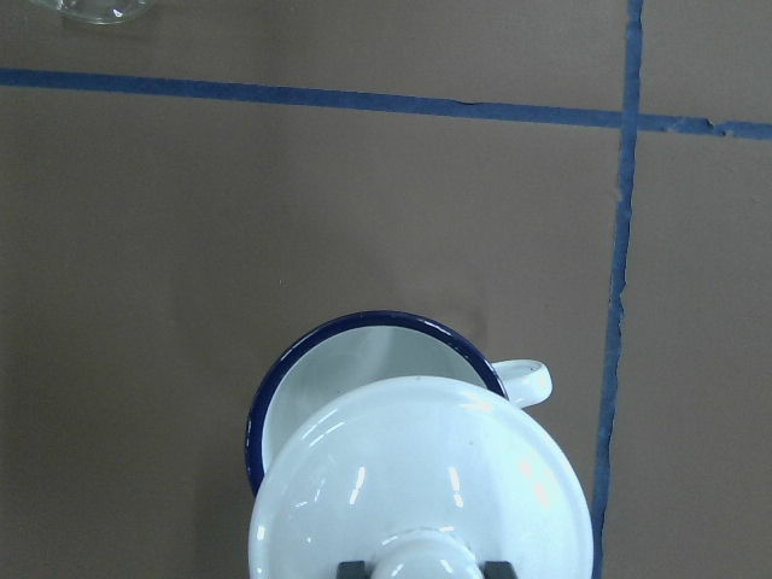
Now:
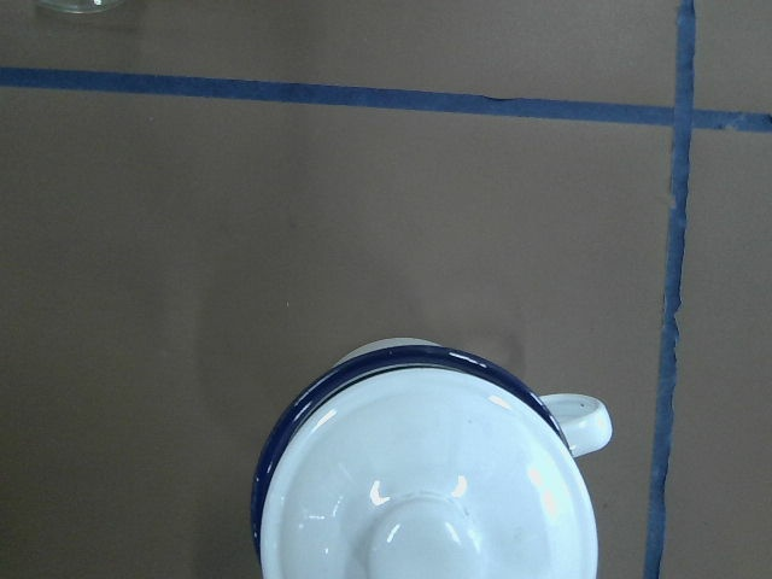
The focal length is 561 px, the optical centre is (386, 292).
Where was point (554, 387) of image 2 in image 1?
[512, 355]
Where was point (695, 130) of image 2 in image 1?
[640, 132]
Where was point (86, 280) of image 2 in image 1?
[104, 257]
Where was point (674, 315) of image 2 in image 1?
[620, 295]
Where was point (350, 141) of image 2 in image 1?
[336, 139]
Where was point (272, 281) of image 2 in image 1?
[266, 260]
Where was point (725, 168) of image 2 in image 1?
[666, 165]
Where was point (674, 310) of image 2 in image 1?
[620, 290]
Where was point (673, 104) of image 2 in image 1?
[621, 109]
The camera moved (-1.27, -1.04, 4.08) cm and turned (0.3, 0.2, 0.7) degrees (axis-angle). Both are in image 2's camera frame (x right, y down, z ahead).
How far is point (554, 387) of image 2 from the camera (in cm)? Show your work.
Match in image 1: (512, 355)
Lens distortion: small
Without the rotation = (512, 355) rotated by (-0.3, -0.2, -0.7) degrees = (511, 356)
Parallax in x = 511 − 554 = -43 px
Pixels from centre = 511 − 386 = 125 px
Depth = (focal length × move right − pixels from centre × move ahead) ÷ parallax = (561 × (-1.27) − 125 × 4.08) ÷ (-43) = (-712.47 − 510) ÷ (-43) = -1222.47 ÷ (-43) = 28.4 cm
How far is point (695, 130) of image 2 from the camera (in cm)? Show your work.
Match in image 1: (640, 132)
Lens distortion: small
Without the rotation = (640, 132) rotated by (-0.3, -0.2, -0.7) degrees = (635, 132)
Parallax in x = 635 − 695 = -60 px
Pixels from centre = 635 − 386 = 249 px
Depth = (focal length × move right − pixels from centre × move ahead) ÷ parallax = (561 × (-1.27) − 249 × 4.08) ÷ (-60) = (-712.47 − 1015.92) ÷ (-60) = -1728.39 ÷ (-60) = 28.8 cm
